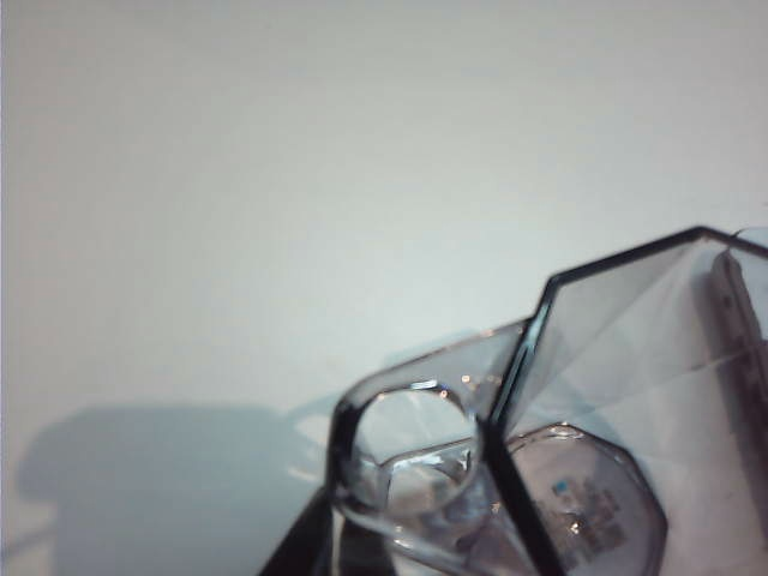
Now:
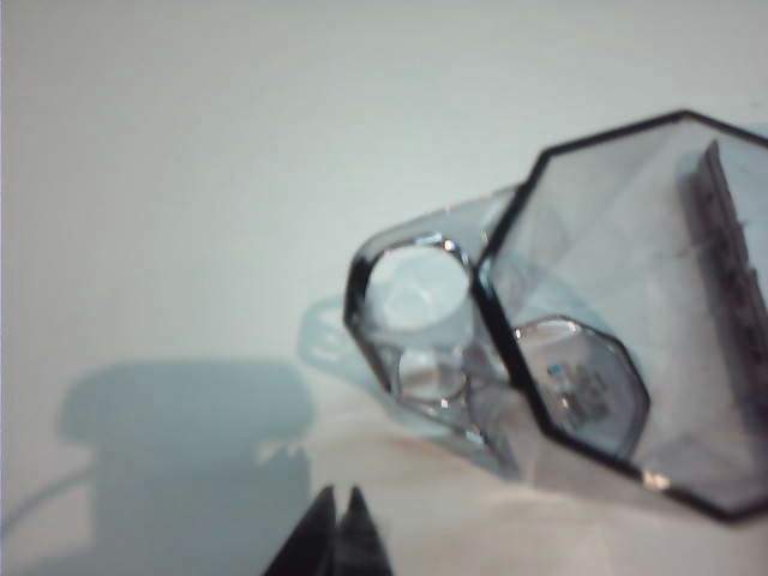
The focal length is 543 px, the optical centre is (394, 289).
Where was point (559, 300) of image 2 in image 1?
[561, 405]
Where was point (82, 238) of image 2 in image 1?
[48, 310]
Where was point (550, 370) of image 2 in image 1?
[555, 488]
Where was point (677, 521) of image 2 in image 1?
out of view
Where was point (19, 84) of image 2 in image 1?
[1, 143]
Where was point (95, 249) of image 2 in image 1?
[61, 323]
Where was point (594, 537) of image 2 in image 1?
out of view
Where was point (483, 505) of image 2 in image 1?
out of view
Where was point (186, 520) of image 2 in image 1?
out of view
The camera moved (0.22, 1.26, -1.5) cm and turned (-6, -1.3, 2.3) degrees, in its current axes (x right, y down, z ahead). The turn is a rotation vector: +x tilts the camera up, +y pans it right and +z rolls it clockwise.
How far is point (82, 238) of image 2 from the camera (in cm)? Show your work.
Same point in image 1: (48, 310)
Lens distortion: small
With the camera's turn undone = (48, 310) rotated by (6, 1.3, -2.3) degrees = (65, 267)
Parallax in y = 267 - 238 = 29 px
Pixels from centre = 267 - 289 = -22 px
Depth = (focal length * move down - pixels from centre * move ahead) / parallax = (543 * 1.26 - (-22) * (-1.5)) / 29 = (684.18 - 33) / 29 = 651.18 / 29 = 22.5 cm
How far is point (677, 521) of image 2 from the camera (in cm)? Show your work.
Same point in image 1: out of view, so can't triangulate
Depth ~ 17.9 cm
